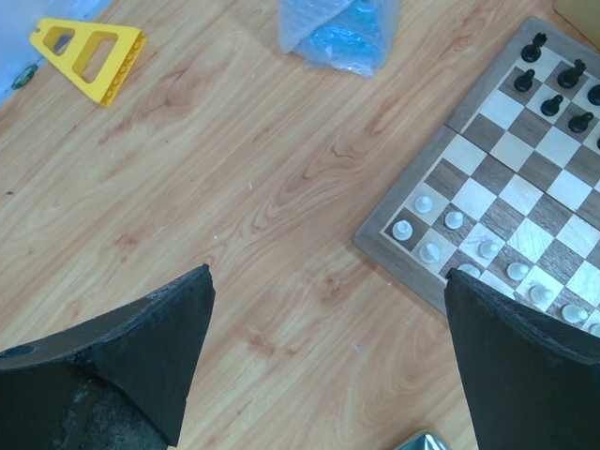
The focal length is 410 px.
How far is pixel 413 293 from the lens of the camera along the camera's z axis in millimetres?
381

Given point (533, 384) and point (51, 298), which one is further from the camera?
point (51, 298)

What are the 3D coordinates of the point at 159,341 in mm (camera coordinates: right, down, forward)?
(-35, 29, 104)

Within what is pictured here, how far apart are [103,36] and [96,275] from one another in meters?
0.275

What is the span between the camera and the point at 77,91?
0.492 m

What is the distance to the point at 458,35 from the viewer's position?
41.7 centimetres

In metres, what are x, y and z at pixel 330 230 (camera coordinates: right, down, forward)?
(0.031, 0.005, 0.407)

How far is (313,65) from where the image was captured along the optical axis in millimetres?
440

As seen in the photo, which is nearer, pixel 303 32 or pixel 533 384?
pixel 533 384

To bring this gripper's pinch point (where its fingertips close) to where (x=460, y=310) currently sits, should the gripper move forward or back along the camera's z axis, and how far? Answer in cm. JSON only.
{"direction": "back", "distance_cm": 2.1}

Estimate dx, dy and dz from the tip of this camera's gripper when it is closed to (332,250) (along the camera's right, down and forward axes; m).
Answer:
(0.022, 0.007, 0.254)

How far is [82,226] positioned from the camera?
1.509 feet

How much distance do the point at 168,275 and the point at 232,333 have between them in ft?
0.300

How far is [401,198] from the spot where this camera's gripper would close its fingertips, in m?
0.244

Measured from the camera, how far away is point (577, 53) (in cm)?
36.5

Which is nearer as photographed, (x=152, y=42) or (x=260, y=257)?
(x=260, y=257)

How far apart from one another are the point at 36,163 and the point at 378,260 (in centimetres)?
40.3

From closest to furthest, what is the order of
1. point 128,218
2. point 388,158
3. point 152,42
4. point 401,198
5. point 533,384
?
point 533,384 → point 401,198 → point 388,158 → point 128,218 → point 152,42

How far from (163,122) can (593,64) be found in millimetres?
443

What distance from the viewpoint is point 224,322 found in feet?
1.350

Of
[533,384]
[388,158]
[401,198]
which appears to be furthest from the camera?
[388,158]

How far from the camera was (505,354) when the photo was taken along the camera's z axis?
0.095 metres

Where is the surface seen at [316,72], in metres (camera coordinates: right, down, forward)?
(0.018, -0.165, 0.439)

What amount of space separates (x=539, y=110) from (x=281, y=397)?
0.366 m

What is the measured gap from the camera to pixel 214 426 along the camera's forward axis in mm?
396

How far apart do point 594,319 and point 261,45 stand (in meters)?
0.428

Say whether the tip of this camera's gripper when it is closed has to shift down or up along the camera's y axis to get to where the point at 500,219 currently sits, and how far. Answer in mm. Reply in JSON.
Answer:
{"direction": "up", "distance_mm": 24}
